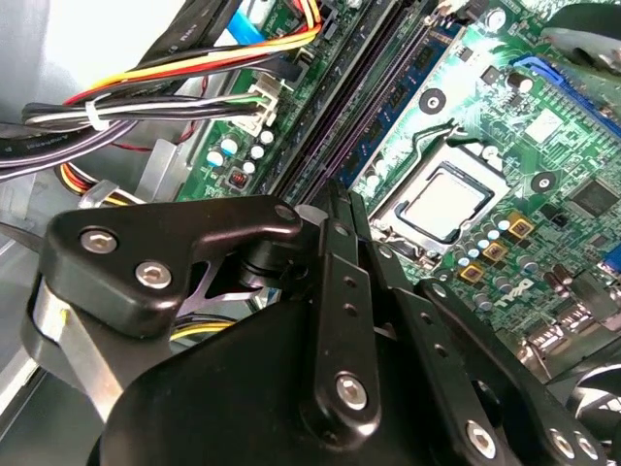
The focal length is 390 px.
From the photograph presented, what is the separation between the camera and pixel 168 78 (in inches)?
4.76

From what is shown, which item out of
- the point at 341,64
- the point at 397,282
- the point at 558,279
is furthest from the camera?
the point at 558,279

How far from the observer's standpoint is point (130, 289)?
2.70 inches

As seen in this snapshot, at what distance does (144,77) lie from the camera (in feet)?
0.395

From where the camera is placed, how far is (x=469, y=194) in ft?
0.637

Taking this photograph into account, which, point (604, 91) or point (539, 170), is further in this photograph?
point (539, 170)

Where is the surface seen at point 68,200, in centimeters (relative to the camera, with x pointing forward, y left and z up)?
(18.6, 11.8, 1.4)

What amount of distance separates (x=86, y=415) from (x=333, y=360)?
8.40 inches

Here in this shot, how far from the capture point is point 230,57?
0.121 m

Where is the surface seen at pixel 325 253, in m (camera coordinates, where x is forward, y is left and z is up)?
(0.103, -0.004, -0.006)

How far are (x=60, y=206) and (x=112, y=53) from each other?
77mm

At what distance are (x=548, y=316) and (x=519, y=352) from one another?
0.031m

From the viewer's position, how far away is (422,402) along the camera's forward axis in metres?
0.075

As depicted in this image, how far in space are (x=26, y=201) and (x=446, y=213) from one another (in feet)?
0.634

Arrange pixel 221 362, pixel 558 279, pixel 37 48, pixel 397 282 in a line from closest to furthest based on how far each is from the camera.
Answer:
1. pixel 221 362
2. pixel 397 282
3. pixel 37 48
4. pixel 558 279

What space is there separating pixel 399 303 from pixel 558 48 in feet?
0.389

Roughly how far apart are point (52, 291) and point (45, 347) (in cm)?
1.6

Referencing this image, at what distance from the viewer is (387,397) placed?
76mm

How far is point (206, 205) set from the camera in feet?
0.335

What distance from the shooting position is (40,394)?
0.203 m

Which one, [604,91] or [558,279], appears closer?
[604,91]

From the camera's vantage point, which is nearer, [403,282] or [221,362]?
[221,362]

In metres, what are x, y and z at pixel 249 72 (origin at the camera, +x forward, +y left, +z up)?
(0.169, 0.026, 0.069)
